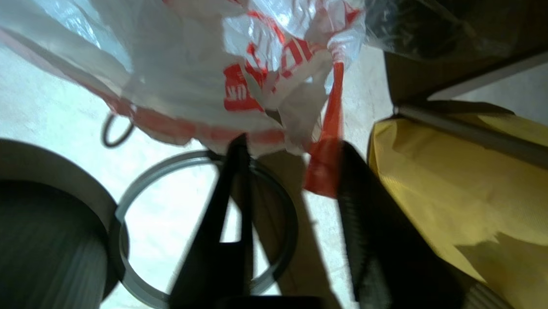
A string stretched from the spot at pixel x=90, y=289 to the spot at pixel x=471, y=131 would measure 44 cm.
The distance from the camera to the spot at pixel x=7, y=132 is 33 cm.
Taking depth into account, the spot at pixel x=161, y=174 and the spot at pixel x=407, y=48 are 34 cm apart.
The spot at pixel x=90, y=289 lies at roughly 31 cm from the camera.
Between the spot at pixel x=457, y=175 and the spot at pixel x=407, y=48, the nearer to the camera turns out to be the spot at pixel x=457, y=175.
